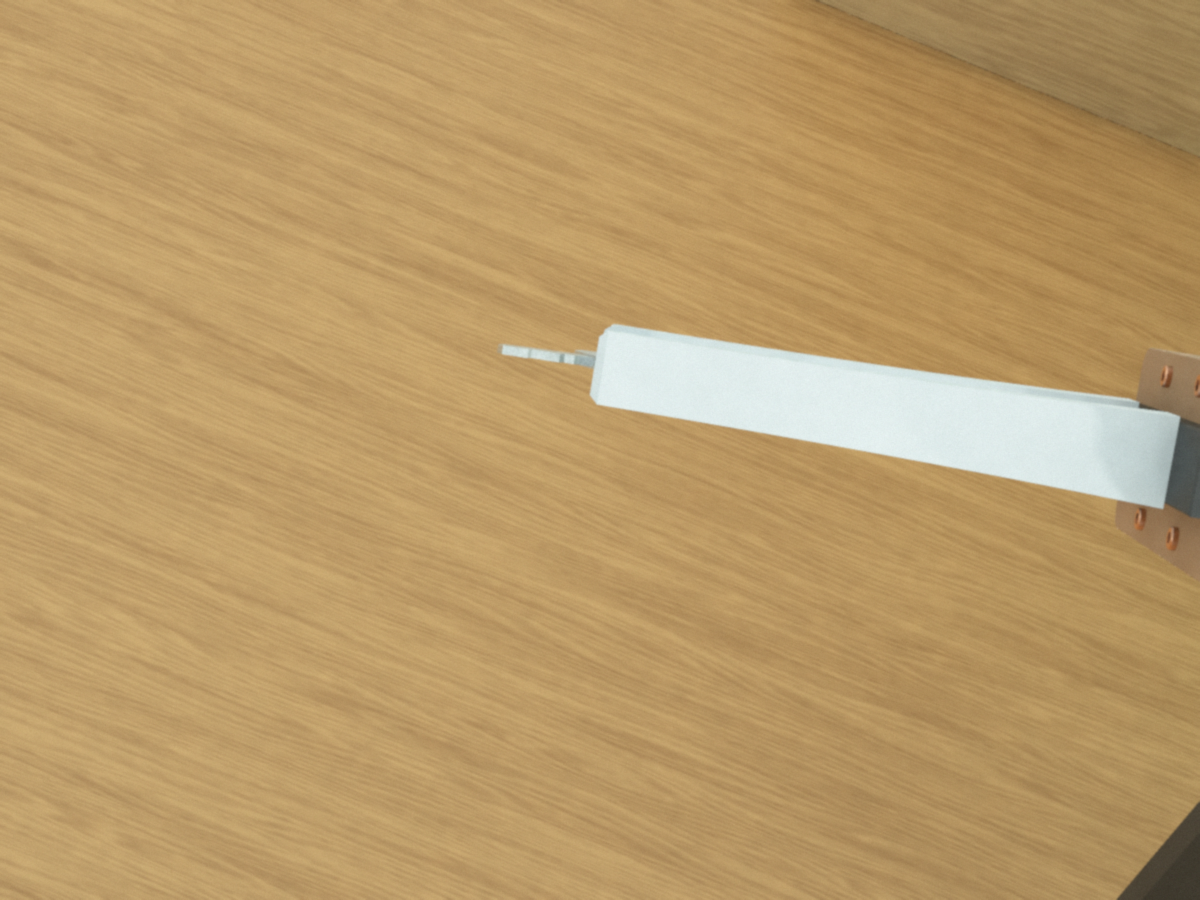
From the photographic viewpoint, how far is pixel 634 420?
2.030m

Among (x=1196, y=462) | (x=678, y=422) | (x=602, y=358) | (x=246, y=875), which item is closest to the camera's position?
(x=1196, y=462)

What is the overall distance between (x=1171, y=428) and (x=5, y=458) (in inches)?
57.73

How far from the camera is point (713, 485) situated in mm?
2005

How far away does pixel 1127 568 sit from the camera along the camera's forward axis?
81.64 inches

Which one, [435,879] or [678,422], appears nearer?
[435,879]

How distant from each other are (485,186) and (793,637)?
538mm

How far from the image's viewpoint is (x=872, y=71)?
2.446m

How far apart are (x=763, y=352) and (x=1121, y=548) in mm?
1631

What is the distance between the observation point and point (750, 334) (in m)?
2.138

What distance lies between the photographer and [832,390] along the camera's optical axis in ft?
1.572

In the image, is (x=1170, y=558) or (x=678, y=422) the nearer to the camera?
(x=1170, y=558)

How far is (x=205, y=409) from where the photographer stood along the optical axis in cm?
190.9

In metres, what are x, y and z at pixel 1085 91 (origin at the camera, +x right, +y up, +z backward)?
(0.511, 0.377, -2.480)

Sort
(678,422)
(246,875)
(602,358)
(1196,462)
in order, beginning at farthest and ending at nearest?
(678,422), (246,875), (602,358), (1196,462)

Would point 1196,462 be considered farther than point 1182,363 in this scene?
No

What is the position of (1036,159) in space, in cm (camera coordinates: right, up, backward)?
(44.9, 29.9, -242.3)

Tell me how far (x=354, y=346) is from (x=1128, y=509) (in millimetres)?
1500

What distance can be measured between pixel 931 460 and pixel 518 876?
126.9 cm

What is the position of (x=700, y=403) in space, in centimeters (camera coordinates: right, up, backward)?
(2.1, 1.0, -48.2)

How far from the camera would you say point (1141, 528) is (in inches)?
20.41

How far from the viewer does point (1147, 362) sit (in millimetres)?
543

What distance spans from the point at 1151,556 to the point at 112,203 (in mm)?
962
